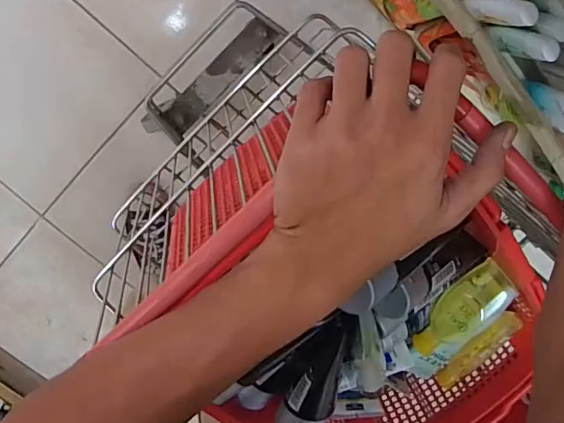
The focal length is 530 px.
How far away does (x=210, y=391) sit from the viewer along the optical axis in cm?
27.4

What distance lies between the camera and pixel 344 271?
10.25 inches

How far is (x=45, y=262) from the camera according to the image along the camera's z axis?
1.017 meters

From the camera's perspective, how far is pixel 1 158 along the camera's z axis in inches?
35.78

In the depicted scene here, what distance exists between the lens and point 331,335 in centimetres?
39.3

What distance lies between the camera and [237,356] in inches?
10.39

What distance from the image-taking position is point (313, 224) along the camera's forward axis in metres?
0.265

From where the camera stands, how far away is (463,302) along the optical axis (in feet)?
1.601
